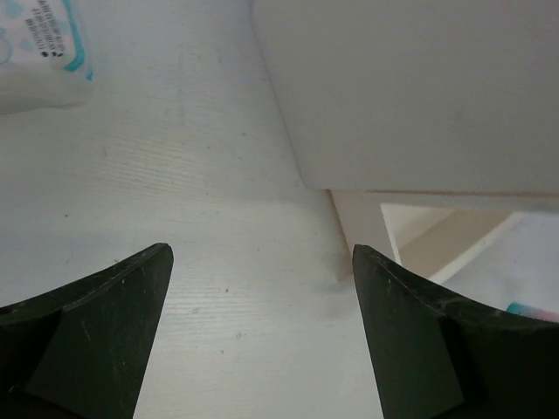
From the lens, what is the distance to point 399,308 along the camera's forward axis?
0.09m

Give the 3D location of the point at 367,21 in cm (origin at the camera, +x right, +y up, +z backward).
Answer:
(5.4, 11.0, -19.4)

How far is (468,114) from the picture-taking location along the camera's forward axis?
16.9 centimetres

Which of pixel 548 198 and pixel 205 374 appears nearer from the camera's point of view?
pixel 548 198

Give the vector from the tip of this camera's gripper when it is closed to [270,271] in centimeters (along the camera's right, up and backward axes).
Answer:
(0.3, -3.9, -17.3)

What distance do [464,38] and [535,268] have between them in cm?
55.6

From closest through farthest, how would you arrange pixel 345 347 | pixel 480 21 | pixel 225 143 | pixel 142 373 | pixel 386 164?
pixel 142 373, pixel 480 21, pixel 386 164, pixel 225 143, pixel 345 347

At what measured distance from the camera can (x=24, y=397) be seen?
68mm

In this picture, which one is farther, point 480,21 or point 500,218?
point 500,218

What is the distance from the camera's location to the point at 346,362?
0.38 metres

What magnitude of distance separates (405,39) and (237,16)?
0.549 ft

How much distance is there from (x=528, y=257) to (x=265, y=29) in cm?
54.4

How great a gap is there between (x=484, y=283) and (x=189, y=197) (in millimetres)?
444

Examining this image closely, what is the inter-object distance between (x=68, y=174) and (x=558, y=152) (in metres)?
0.28

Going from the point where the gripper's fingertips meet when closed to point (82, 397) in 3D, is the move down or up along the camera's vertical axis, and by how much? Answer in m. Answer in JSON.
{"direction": "down", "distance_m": 0.029}

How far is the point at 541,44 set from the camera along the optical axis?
135mm

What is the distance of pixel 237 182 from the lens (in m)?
0.30

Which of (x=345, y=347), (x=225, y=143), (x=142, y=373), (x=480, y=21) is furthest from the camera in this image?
(x=345, y=347)

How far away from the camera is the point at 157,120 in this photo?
266 millimetres

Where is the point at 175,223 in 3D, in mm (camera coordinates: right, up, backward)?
(-79, -9, -278)

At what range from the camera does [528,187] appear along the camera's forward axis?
6.29 inches

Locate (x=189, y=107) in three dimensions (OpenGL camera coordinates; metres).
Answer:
(-0.068, 0.085, -0.277)

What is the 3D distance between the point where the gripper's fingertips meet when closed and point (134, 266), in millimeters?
55

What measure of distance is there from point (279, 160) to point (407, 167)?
0.13 metres

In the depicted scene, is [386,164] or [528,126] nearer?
[528,126]

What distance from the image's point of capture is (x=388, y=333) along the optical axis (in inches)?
4.08

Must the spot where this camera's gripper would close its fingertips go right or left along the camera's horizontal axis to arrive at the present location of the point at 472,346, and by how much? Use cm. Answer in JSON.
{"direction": "right", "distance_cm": 4.0}
